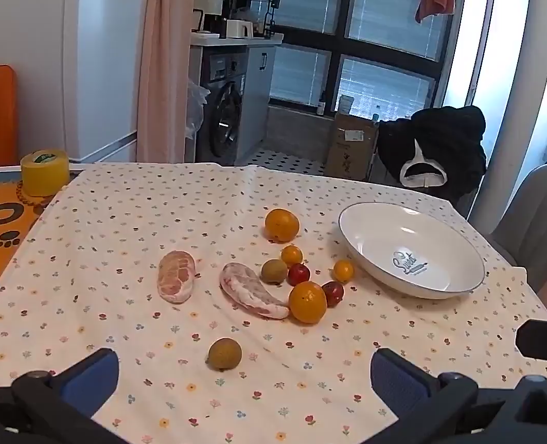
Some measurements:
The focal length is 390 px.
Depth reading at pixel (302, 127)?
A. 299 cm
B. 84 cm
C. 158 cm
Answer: A.
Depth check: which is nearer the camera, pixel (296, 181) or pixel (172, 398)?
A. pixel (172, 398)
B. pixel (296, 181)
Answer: A.
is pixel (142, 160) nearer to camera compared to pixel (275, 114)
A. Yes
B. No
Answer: A.
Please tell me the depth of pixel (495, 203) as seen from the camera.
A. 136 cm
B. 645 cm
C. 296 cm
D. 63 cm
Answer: A.
